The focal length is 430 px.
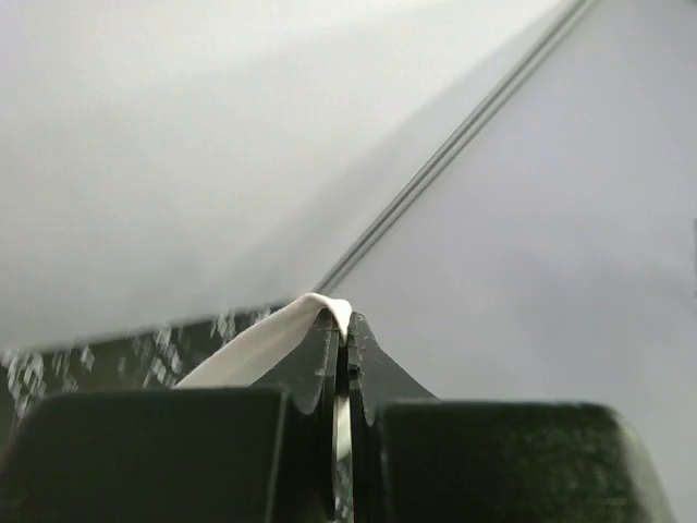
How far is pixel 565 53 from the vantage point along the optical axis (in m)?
0.771

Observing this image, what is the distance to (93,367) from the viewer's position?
640mm

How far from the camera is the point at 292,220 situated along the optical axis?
760 mm

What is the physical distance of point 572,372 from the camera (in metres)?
0.810

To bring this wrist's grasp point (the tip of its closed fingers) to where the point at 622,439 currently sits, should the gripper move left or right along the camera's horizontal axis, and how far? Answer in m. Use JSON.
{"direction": "right", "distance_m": 0.023}

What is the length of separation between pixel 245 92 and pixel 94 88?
15.3 centimetres

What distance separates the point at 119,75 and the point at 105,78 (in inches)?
0.48

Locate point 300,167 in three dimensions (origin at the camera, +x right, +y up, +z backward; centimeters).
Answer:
(-7.6, 14.9, -64.3)

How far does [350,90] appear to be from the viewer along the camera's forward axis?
57.0 centimetres

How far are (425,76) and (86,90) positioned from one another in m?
0.467

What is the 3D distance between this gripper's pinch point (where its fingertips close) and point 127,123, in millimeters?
372

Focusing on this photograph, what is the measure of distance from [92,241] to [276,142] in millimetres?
258

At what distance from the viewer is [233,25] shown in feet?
1.294

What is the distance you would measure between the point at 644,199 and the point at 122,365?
3.023ft

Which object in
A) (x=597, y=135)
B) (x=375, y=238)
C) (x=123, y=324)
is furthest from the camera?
(x=375, y=238)

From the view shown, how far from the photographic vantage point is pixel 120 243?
53.8 cm

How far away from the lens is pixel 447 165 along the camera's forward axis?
2.962ft

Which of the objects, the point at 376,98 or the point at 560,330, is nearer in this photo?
the point at 376,98

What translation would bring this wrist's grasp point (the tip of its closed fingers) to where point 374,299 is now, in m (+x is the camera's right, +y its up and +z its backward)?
(0.060, -0.062, -0.879)

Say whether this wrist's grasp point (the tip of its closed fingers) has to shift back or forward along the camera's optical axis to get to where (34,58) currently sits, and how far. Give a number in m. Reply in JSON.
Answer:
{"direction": "forward", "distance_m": 0.169}

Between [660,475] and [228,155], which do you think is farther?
[660,475]

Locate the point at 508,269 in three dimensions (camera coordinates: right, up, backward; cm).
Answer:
(32.1, -0.8, -86.1)

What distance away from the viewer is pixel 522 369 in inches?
33.78

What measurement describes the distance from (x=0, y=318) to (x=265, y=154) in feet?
1.270

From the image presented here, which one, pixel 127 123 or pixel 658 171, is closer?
pixel 127 123

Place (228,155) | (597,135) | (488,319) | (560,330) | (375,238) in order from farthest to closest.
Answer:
(375,238), (488,319), (560,330), (597,135), (228,155)

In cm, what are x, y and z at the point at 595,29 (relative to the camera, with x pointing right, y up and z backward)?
(43.4, 41.7, -74.4)
